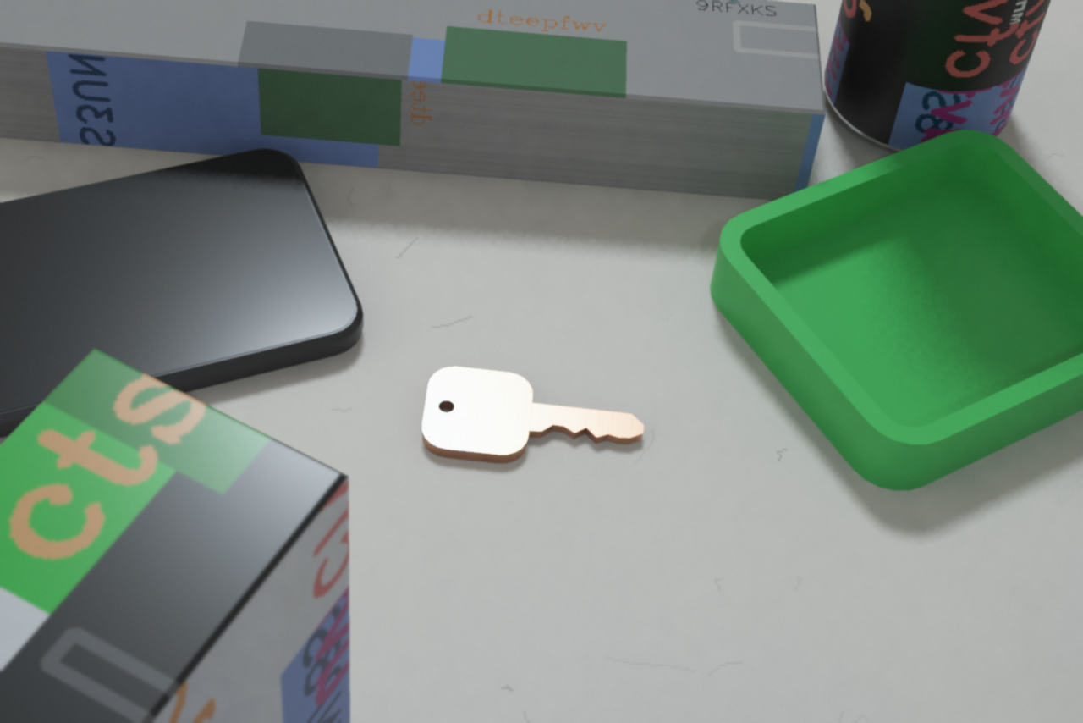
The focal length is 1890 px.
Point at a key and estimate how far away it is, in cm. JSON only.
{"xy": [506, 417], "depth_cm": 44.6}
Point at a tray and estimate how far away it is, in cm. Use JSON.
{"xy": [915, 305], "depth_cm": 48.0}
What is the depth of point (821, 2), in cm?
56.2
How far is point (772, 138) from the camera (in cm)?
48.8
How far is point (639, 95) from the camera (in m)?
0.48
